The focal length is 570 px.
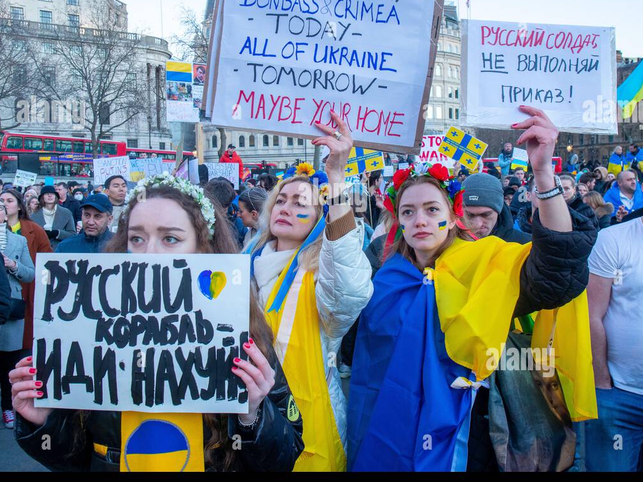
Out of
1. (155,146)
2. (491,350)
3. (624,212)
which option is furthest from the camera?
(155,146)

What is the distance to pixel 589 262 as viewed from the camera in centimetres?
307

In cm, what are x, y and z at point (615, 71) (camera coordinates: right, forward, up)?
(189, 357, 109)

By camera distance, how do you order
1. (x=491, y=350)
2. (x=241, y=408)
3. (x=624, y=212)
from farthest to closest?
(x=624, y=212), (x=491, y=350), (x=241, y=408)

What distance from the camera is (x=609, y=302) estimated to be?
3.04 metres

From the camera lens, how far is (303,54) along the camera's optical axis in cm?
305

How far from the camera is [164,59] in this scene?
171 feet

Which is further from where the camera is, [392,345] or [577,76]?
[577,76]

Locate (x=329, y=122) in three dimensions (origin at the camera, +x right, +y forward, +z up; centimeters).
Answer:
(4, 306, 64)

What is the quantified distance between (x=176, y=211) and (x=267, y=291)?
934 mm

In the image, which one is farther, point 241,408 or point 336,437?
point 336,437

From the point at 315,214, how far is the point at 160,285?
1.28 metres

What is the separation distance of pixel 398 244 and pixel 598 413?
1393 millimetres

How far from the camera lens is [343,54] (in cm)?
307

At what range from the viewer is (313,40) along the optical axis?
3.05 metres

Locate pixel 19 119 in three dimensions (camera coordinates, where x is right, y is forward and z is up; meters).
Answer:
(-15.64, 29.47, 6.33)

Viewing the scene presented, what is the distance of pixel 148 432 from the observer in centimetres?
194

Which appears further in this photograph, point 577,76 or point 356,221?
point 577,76

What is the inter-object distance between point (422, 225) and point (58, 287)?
5.23 feet

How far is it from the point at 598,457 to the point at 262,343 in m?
2.06

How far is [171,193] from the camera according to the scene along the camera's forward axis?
2.08 metres

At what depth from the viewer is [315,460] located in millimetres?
2572

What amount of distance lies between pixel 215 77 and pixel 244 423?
1871 mm
